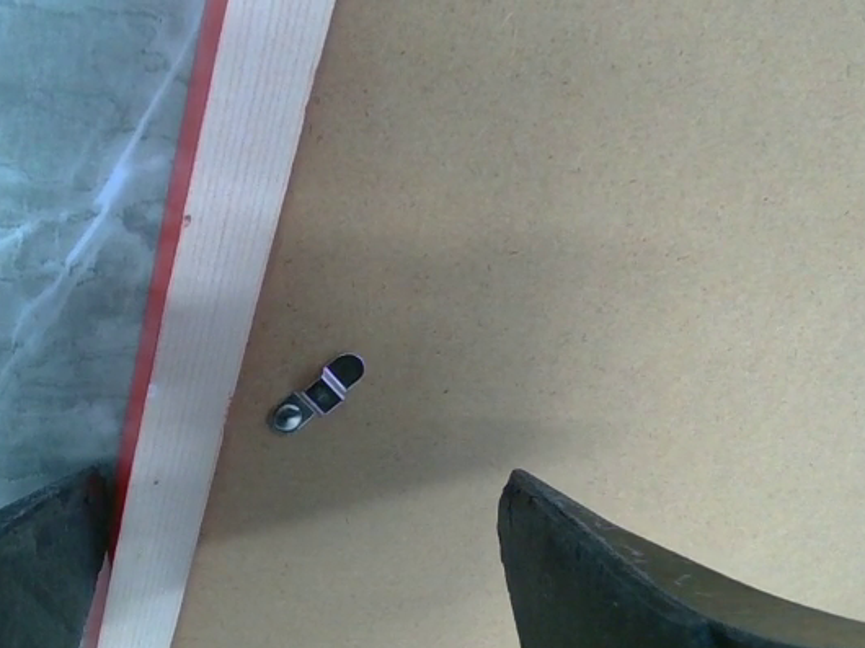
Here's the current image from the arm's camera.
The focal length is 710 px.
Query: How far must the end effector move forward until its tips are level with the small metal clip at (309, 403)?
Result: 1.5 cm
